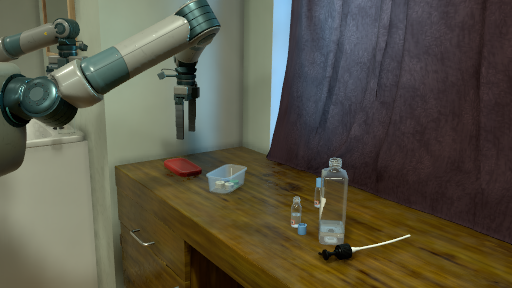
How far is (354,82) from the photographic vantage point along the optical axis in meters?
1.477

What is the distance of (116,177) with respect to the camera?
1751 mm

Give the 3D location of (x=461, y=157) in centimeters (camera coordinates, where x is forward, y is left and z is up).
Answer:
(121.0, -56.2, -3.7)

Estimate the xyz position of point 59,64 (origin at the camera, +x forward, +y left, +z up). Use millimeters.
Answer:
(1532, 680, 275)

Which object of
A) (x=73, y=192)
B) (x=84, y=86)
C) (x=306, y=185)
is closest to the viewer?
(x=84, y=86)

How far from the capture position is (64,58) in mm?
1534

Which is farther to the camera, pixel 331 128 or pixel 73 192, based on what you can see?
pixel 73 192

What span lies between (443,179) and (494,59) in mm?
359

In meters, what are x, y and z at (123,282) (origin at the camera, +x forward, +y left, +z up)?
(1.881, 0.563, -0.588)

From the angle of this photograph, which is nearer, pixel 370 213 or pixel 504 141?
pixel 504 141

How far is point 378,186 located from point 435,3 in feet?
1.905

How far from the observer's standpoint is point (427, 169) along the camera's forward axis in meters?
1.293

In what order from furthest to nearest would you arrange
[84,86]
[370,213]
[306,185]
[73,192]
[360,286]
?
[73,192], [306,185], [370,213], [84,86], [360,286]

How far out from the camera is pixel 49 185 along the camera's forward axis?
6.127ft

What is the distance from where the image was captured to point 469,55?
1.161 metres

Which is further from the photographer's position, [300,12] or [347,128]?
[300,12]

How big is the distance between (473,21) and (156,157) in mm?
1267

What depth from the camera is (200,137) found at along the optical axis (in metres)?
1.964

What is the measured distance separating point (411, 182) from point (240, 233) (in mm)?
551

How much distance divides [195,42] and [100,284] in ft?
4.619

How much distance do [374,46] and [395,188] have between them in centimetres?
45.0

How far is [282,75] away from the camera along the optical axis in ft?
6.246

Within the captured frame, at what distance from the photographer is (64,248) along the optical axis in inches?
77.12
